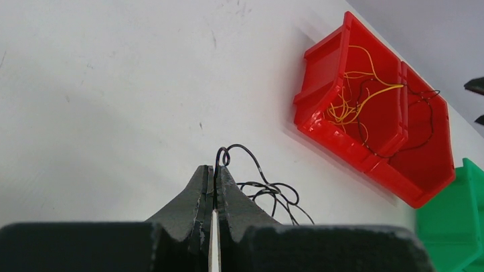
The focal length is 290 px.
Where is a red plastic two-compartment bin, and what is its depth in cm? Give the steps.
Location: (334, 57)
Edge pixels: (305, 52), (402, 144)
Span in pixels = sqrt((402 - 305)^2 + (144 - 52)^2) = 134 px
Real span: about 18.3 cm
Depth = focal length * real span / span in pixels = 290 * 18.3 / 134 = 39.6 cm
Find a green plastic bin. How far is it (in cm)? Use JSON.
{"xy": [458, 217], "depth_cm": 41.3}
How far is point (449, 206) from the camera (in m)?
0.431
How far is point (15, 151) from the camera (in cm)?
22.4
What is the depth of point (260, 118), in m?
0.360
